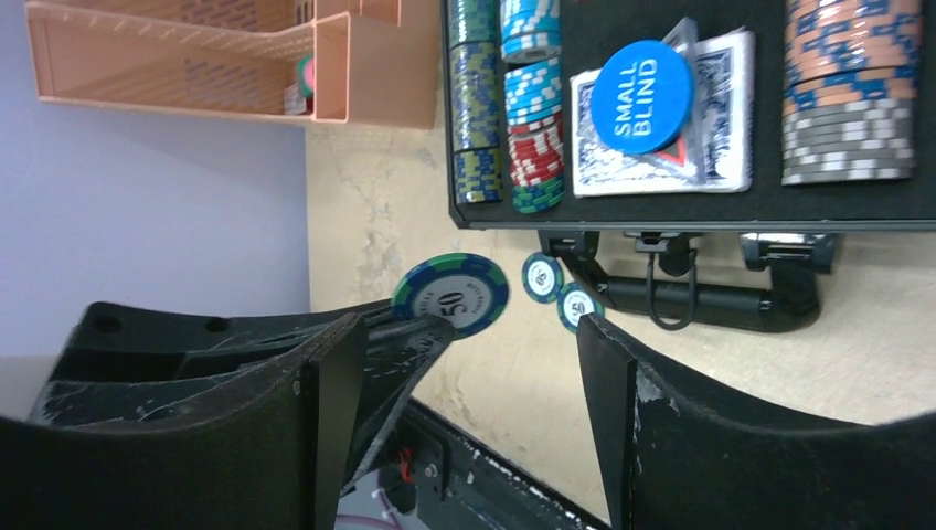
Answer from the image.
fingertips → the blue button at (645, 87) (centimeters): 14
